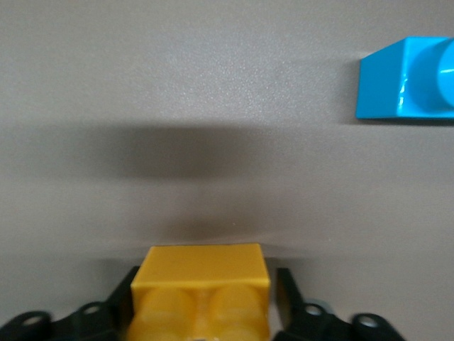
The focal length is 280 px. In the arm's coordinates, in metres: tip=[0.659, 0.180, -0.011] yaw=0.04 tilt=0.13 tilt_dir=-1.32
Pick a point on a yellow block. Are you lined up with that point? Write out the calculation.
Yellow block: pixel (201, 294)
Going straight down, the gripper lands at: (211, 277)
Offset right in the image ~ -0.002 m
Offset up in the image ~ 0.018 m, ignoring height (the point only appears below the landing spot because of the viewpoint)
Image right, in the arm's axes = (cos(yaw), sin(yaw)) = (cos(0.04), sin(0.04)) = (0.999, 0.040)
Image up, in the arm's axes = (-sin(yaw), cos(yaw)) = (-0.040, 0.999)
Move = offset right * image right + offset up * image up = -0.002 * (0.999, 0.040) + 0.018 * (-0.040, 0.999) = (-0.003, 0.018) m
Target = tip + move = (0.659, 0.180) + (-0.003, 0.018) = (0.656, 0.198) m
Length of the move = sqrt((-0.003)**2 + 0.018**2) = 0.018 m
Lined up (within 0.02 m)? 0.018 < 0.02, so yes
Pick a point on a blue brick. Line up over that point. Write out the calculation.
Blue brick: pixel (407, 79)
Going straight down, the gripper lands at: (211, 277)
Offset right in the image ~ 0.081 m
Offset up in the image ~ 0.108 m
Image right, in the arm's axes = (cos(yaw), sin(yaw)) = (cos(0.04), sin(0.04)) = (0.999, 0.040)
Image up, in the arm's axes = (-sin(yaw), cos(yaw)) = (-0.040, 0.999)
Move = offset right * image right + offset up * image up = 0.081 * (0.999, 0.040) + 0.108 * (-0.040, 0.999) = (0.077, 0.111) m
Target = tip + move = (0.659, 0.180) + (0.077, 0.111) = (0.736, 0.291) m
Length of the move = sqrt(0.077**2 + 0.111**2) = 0.135 m
Lined up before the move (within 0.02 m)? 0.135 >= 0.02, so no
